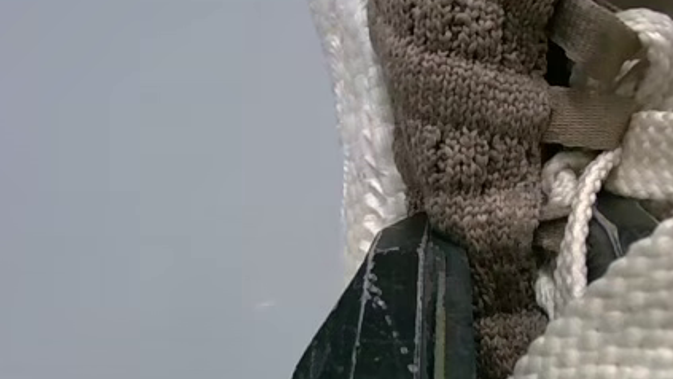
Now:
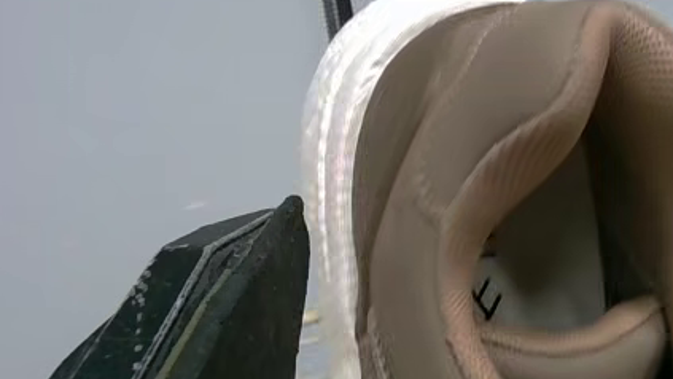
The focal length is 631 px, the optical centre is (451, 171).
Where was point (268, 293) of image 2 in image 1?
on the gripper
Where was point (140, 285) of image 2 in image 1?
on the gripper
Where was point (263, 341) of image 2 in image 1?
on the gripper
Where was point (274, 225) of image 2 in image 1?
on the gripper
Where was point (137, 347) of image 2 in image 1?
on the gripper
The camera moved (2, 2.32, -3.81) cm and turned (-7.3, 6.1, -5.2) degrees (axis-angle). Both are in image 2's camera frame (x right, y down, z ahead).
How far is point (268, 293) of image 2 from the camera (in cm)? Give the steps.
In image 1: it moves with the camera, so can't triangulate
Depth by eye: about 8.0 cm
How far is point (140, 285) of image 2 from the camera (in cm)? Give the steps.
In image 1: it moves with the camera, so can't triangulate
Depth by eye: about 6.9 cm
